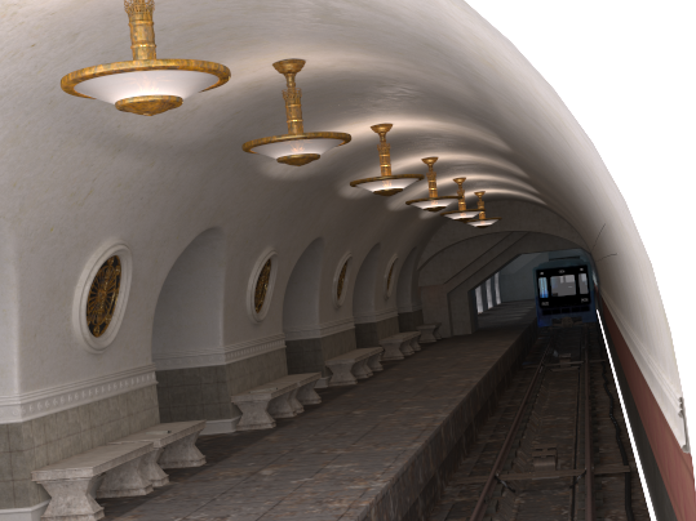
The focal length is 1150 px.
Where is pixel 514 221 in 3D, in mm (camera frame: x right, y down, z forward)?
(4971, -1174, 33993)

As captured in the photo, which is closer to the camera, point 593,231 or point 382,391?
point 593,231

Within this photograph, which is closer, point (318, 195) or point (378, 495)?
point (378, 495)

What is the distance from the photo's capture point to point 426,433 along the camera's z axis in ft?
46.1

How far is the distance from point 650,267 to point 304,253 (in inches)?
648

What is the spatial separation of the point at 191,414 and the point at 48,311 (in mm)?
5761

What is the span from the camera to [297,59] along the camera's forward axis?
10.4 meters

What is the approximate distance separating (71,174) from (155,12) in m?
2.61

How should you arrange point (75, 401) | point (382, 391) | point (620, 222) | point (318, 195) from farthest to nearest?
point (382, 391) > point (318, 195) > point (75, 401) > point (620, 222)

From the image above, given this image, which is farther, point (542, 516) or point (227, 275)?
point (227, 275)

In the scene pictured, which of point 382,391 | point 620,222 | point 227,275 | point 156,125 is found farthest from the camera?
point 382,391

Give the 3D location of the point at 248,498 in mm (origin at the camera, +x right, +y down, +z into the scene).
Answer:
(-940, 2259, 10869)

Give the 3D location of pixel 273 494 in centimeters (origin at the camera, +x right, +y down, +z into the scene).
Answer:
(-71, 224, 1093)

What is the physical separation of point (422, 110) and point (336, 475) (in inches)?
182

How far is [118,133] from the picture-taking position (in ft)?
34.3

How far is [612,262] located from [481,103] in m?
2.66

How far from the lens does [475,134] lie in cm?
1533

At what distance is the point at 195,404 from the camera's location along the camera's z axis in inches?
651

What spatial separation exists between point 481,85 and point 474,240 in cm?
2609

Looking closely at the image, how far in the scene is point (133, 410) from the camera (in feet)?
42.9

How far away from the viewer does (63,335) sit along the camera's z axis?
37.6ft

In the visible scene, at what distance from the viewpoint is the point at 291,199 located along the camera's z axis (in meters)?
17.4

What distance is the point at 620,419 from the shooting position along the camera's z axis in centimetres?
2074
